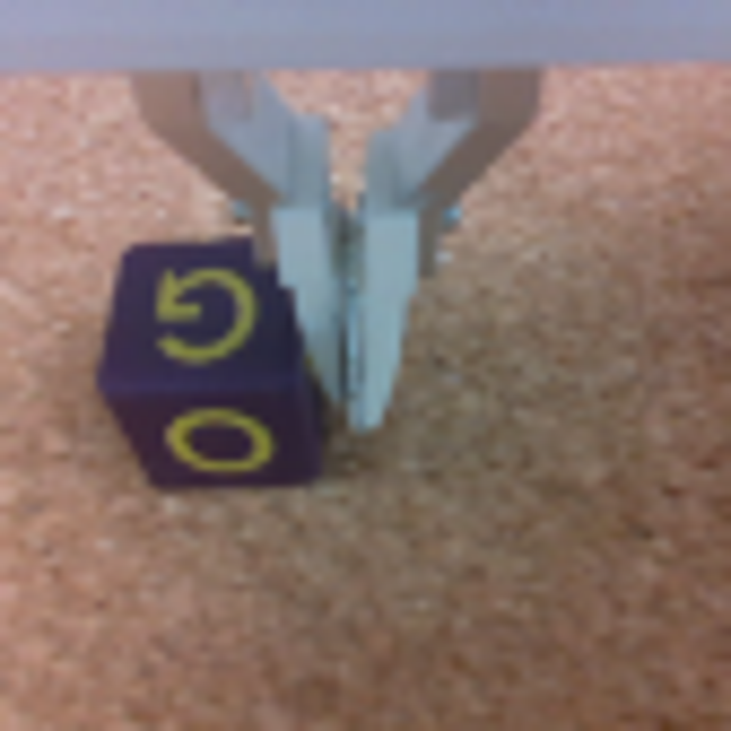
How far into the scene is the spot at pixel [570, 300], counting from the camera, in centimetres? 20.9 cm
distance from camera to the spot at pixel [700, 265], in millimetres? 214 mm
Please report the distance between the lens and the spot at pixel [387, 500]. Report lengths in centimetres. 18.2 cm
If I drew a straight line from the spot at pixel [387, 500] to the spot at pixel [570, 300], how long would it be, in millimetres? 65 mm
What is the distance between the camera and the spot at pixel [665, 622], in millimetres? 167 mm
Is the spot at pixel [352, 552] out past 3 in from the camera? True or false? True
